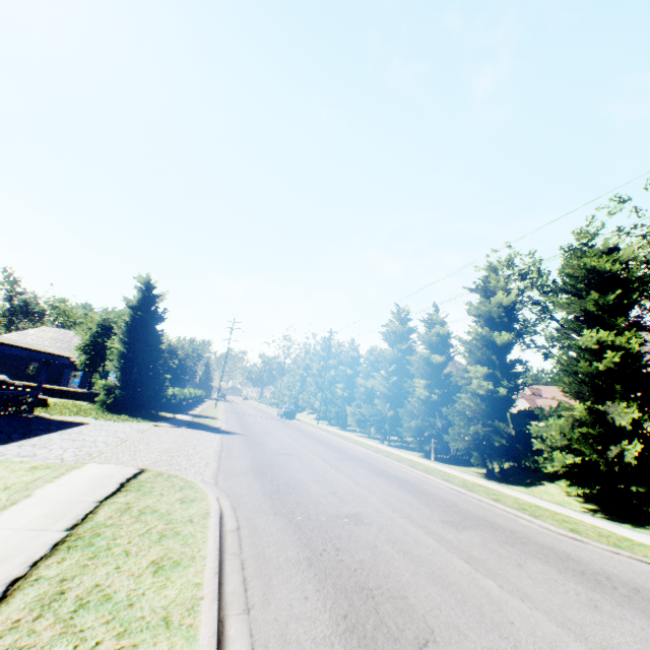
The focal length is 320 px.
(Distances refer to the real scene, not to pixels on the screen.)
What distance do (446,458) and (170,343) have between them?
24922mm

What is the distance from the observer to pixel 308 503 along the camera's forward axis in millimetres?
8070

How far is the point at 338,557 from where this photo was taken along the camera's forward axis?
5.42m

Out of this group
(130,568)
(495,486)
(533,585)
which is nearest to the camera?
(130,568)

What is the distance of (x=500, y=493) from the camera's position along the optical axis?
41.0 ft

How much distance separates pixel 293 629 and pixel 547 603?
3.98 m

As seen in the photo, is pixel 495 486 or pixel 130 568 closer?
pixel 130 568

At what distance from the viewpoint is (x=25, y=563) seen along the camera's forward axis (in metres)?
3.86

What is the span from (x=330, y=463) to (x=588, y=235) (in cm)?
3023

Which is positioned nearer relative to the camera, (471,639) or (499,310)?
(471,639)

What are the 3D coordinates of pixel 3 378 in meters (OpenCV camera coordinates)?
(-17.22, 2.86, 17.41)

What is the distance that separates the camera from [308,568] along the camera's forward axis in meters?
4.91

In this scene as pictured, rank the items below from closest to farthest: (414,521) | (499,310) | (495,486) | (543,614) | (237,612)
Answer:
1. (237,612)
2. (543,614)
3. (414,521)
4. (495,486)
5. (499,310)

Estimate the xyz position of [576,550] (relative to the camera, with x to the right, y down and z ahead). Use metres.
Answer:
(5.72, 5.14, 7.39)

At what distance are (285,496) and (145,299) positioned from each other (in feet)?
70.5

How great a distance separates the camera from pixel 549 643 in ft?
12.9

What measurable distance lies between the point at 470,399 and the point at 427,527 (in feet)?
37.9

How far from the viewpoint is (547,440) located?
12812 mm

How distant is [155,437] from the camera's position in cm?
1412

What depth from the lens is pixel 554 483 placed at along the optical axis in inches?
563

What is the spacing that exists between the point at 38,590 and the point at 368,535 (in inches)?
204

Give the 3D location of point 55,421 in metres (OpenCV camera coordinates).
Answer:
(-12.02, 4.32, 14.48)

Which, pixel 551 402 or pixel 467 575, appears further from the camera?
pixel 551 402
